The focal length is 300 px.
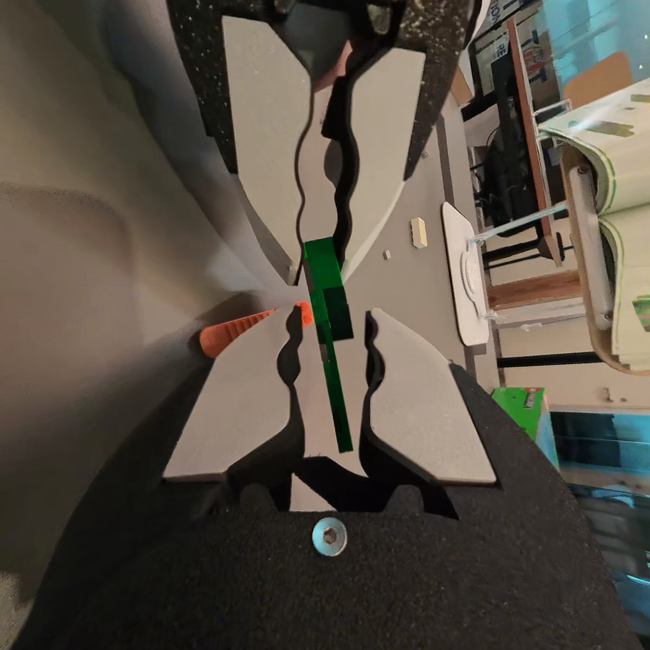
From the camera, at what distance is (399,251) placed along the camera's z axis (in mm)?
323

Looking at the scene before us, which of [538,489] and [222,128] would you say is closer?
[538,489]

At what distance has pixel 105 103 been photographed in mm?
132

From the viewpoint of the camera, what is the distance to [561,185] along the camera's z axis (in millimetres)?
2173

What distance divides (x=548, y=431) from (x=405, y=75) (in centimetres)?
53.3

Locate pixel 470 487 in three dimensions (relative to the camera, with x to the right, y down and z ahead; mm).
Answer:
(30, 34, 59)

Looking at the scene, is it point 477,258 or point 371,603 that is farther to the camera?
point 477,258

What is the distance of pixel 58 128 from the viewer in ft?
0.390

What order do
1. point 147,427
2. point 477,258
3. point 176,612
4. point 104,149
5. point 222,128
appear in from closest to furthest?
point 176,612, point 147,427, point 222,128, point 104,149, point 477,258

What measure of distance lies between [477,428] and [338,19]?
0.465 feet

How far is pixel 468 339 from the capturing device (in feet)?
1.462

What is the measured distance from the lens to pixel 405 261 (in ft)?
1.086

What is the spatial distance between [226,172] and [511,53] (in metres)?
2.226

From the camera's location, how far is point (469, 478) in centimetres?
6.0

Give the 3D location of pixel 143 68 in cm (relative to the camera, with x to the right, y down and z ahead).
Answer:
(-8.6, -12.2, 14.7)

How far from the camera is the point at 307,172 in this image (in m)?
0.226

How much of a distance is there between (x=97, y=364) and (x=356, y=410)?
167 mm

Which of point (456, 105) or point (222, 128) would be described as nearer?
point (222, 128)

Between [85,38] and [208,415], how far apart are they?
0.170 metres

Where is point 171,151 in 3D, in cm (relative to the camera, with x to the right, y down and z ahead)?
(-7.5, -8.5, 15.1)

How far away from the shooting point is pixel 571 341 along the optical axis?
305.6 centimetres

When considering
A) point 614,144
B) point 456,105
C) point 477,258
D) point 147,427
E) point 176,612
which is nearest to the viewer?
point 176,612

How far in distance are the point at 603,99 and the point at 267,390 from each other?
22.73 inches
